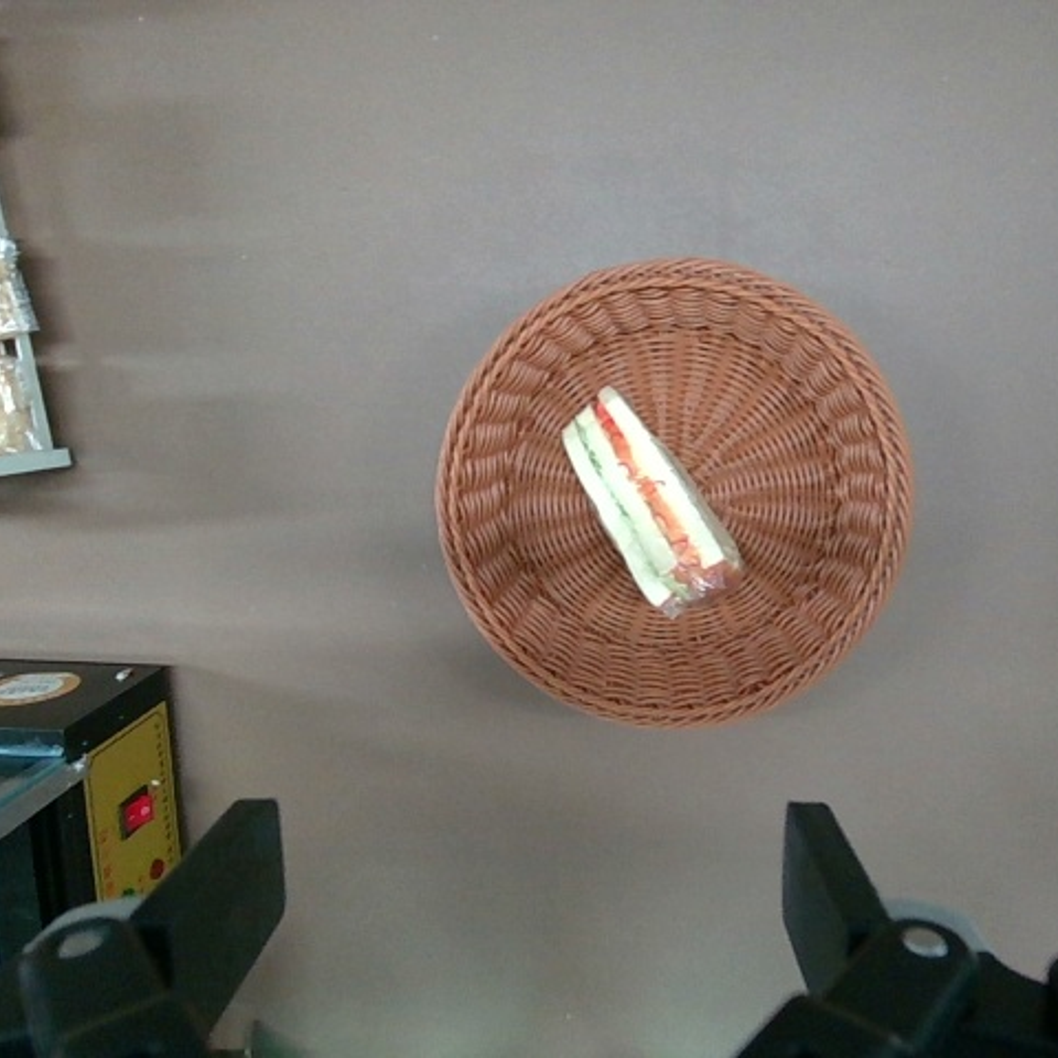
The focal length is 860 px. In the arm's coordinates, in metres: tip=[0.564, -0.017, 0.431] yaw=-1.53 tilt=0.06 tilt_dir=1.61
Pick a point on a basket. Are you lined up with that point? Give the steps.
Basket: at (757, 386)
Where the gripper would land: (615, 536)
Error right in the image ≈ 0.088 m
Error up in the image ≈ 0.083 m
Image right, in the arm's axes = (cos(yaw), sin(yaw)) = (cos(-1.53), sin(-1.53)) = (0.041, -0.999)
Image up, in the arm's axes = (-sin(yaw), cos(yaw)) = (0.999, 0.041)
Move = error right × image right + error up × image up = 0.088 × (0.041, -0.999) + 0.083 × (0.999, 0.041) = (0.087, -0.085) m
New position = tip + move = (0.564, -0.017) + (0.087, -0.085) = (0.651, -0.102) m
Distance to move = √(0.087² + (-0.085)²) = 0.122 m
Lined up (within 0.02 m)? 0.122 ≥ 0.02, so no
